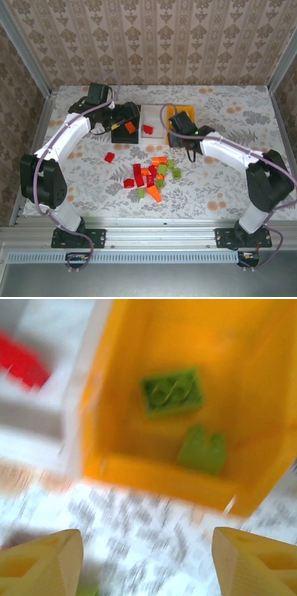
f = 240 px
How much distance separates the camera from the orange-yellow plastic bin @ x=273, y=422? No need to be exact. Tell me briefly.
The estimated depth of the orange-yellow plastic bin @ x=273, y=422 from the camera is 0.14 metres.
Ranking point x=0, y=374 and point x=249, y=495 by distance from the camera, which comes out farther? Tell me briefly.
Of point x=0, y=374 and point x=249, y=495, the one with the larger depth is point x=0, y=374.
Compute the depth of point x=285, y=464 in camera coordinates. No need to be exact. Tell me briefly.
Point x=285, y=464 lies at roughly 0.13 metres from the camera.
How distant is the orange-yellow plastic bin @ x=273, y=422 from point x=179, y=328? No need to be exact. Tell me briefly.
Measured in 3D, the distance from point x=179, y=328 to the orange-yellow plastic bin @ x=273, y=422 is 0.13 metres.
Is the camera closer to point x=201, y=446 than to point x=179, y=328? (yes/no)
Yes
Quick one: depth of point x=212, y=406? No need to be exact. Tell me briefly.
The camera is separated from point x=212, y=406 by 0.21 metres.
